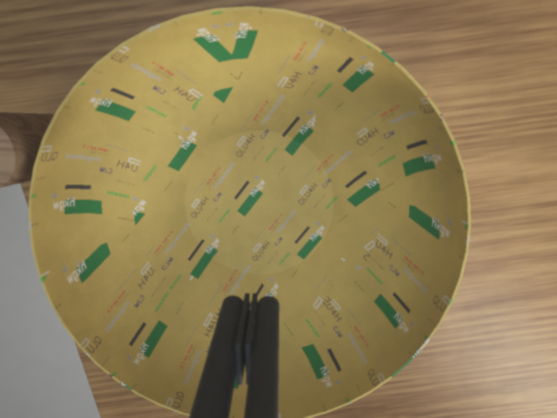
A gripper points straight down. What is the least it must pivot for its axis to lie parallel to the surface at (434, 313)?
2°
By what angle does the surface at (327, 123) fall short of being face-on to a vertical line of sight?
45°
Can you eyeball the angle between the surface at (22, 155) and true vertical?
0°
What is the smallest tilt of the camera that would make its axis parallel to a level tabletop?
75°
